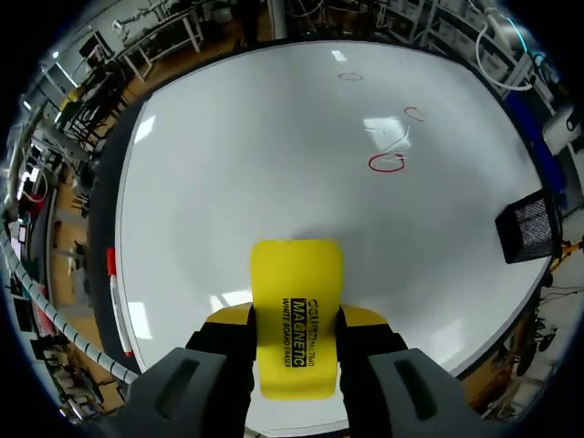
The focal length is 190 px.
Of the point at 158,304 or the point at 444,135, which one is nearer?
the point at 158,304

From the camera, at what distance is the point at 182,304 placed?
156mm

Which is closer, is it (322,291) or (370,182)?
(322,291)

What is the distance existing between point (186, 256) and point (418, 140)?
0.961 ft

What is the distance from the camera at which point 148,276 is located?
0.539 ft

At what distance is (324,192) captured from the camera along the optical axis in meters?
0.175

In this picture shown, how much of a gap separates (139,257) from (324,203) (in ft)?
0.726

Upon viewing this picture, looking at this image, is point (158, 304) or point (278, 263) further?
point (158, 304)

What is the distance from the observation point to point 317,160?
7.24 inches

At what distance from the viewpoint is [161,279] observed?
163 mm

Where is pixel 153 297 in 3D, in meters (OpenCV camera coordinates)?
(-0.159, 0.082, 0.158)

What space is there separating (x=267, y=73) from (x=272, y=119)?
0.113 m

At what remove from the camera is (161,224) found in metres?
0.179

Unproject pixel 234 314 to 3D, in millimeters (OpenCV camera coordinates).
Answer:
(-31, 45, 84)

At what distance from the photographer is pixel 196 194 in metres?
0.183

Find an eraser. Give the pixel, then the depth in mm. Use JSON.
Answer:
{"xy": [297, 319], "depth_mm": 91}

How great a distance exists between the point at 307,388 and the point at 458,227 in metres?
0.209

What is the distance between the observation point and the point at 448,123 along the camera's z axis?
0.630ft
